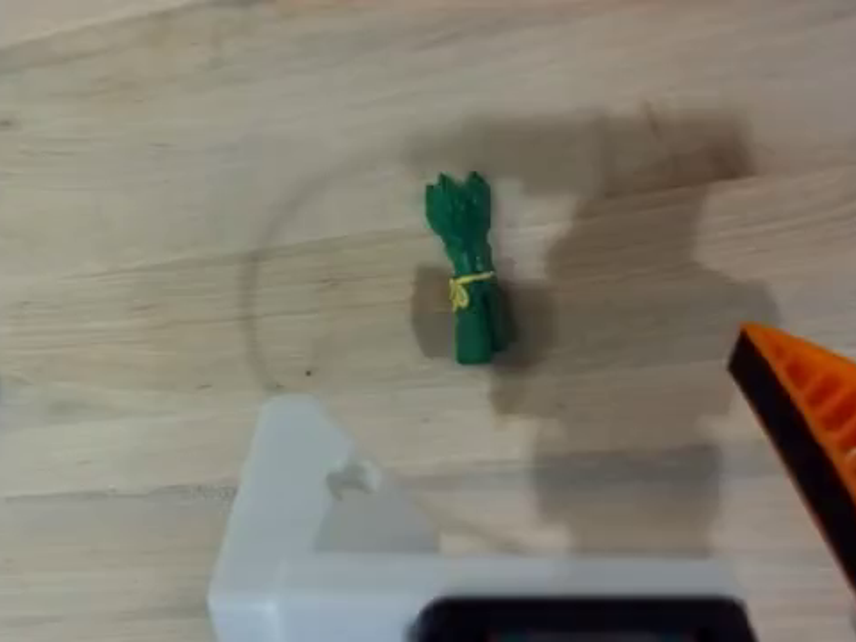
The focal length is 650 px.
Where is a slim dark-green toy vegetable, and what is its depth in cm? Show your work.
Position in the image: (469, 268)
Edges: (455, 179), (479, 364)
Apparent size = √((479 − 455)² + (364 − 179)²) = 187 px
Real size ≈ 9.8 cm
Depth = focal length × real size / apparent size = 650 × 9.8 / 187 = 34.1 cm
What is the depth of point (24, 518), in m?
0.436
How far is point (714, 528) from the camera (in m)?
0.359
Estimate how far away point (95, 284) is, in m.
0.398
